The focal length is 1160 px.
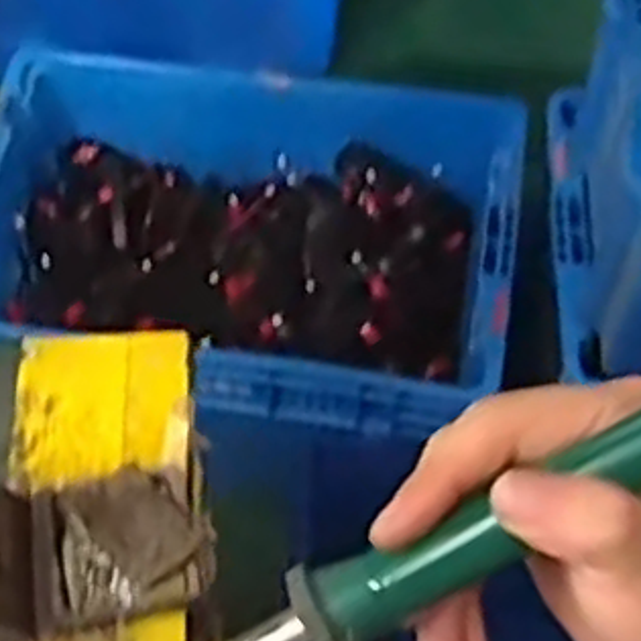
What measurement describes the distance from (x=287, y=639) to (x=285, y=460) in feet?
2.793

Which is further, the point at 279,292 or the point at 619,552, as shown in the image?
the point at 279,292

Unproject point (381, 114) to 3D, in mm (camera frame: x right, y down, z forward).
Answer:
(67, -230, 1369)

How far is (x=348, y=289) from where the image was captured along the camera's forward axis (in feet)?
4.180

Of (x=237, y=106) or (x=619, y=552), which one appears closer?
(x=619, y=552)

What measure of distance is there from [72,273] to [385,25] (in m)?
1.126

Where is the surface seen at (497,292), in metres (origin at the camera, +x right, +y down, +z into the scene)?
(0.175, -0.026, 1.193)

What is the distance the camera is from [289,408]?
1.178m

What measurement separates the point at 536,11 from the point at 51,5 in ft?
3.079

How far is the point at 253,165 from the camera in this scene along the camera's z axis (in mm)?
1433

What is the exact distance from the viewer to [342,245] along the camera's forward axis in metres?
1.290

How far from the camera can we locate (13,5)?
5.380 feet

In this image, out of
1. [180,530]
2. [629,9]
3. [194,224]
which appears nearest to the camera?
[180,530]

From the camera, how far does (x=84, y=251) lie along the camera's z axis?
1.321 meters

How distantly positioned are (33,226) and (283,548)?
0.479 m

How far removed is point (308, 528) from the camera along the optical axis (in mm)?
1180

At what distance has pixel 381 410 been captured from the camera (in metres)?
1.176

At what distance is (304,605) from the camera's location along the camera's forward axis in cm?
32.6

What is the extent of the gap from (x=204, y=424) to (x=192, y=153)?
41.8 centimetres

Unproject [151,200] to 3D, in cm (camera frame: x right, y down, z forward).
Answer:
(-20.0, -14.1, 138.6)

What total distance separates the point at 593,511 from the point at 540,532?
1.5 cm

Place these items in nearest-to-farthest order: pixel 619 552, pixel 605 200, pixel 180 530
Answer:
pixel 619 552 → pixel 180 530 → pixel 605 200
